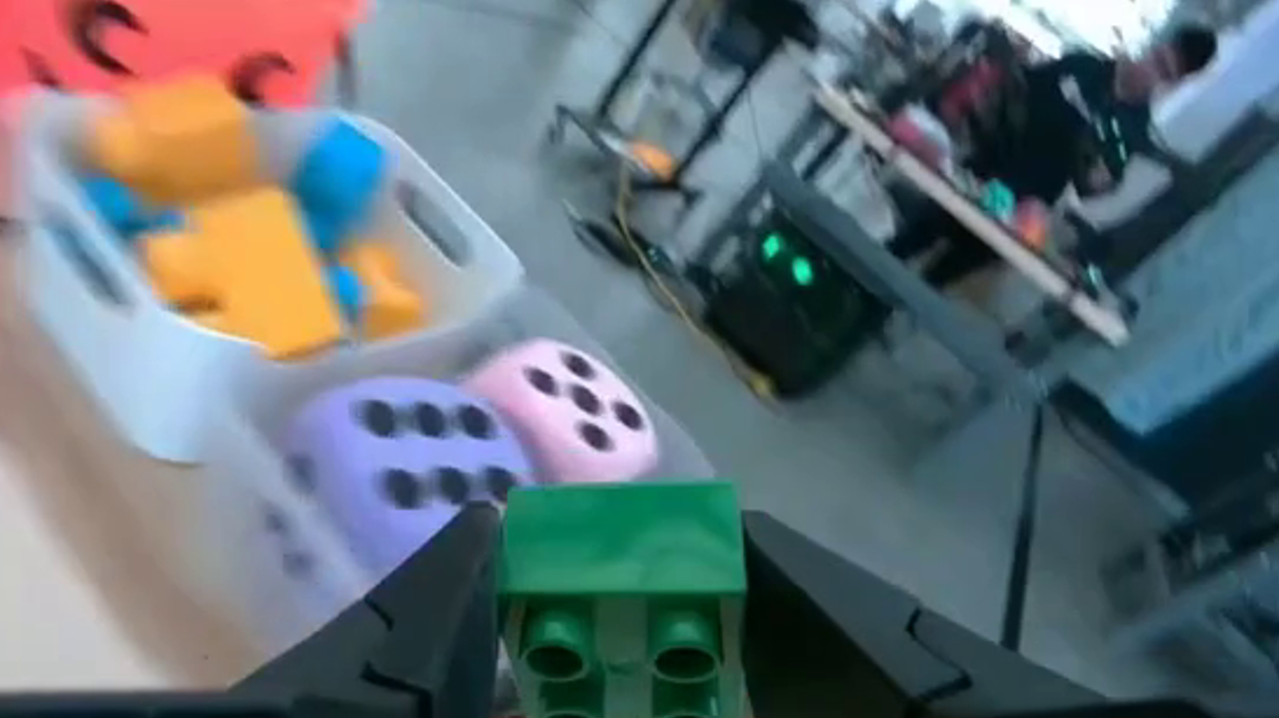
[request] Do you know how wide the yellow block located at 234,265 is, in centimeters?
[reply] 5.1 centimeters
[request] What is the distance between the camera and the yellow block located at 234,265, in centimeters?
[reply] 28.6 centimeters
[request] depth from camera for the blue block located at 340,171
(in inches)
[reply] 14.0 inches
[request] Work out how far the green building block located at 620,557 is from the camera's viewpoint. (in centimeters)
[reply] 9.9 centimeters
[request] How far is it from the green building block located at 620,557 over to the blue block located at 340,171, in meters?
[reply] 0.308 meters
